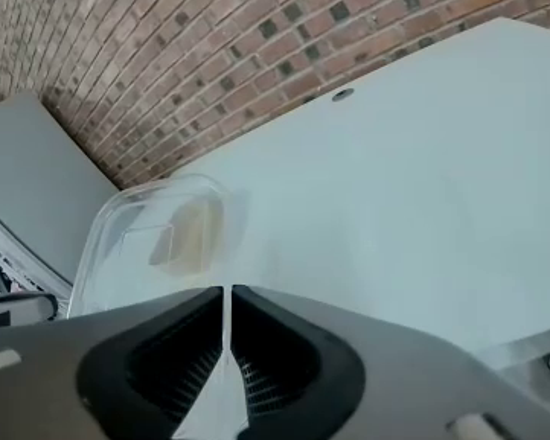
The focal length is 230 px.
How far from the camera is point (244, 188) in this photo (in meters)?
0.469

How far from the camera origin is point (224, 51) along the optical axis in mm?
530

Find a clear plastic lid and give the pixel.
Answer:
(143,236)

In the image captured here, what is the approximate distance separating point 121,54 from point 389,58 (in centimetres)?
84.5

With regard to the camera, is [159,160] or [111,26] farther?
[159,160]

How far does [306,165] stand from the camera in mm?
402

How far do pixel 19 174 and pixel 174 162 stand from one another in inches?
26.43

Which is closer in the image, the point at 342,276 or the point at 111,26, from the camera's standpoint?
the point at 342,276

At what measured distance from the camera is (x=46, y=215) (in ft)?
2.171

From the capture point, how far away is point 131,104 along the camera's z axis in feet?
2.258

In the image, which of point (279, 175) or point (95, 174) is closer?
point (279, 175)

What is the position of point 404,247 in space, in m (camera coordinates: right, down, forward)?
(0.124, 0.029, 0.217)

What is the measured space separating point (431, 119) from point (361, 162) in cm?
12.6

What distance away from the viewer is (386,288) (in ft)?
0.666

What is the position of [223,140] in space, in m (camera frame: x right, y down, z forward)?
(-0.180, -0.279, 0.766)

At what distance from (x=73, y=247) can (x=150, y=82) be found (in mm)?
751

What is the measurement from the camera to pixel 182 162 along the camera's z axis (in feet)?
2.857

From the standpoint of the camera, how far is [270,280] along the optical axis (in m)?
0.278
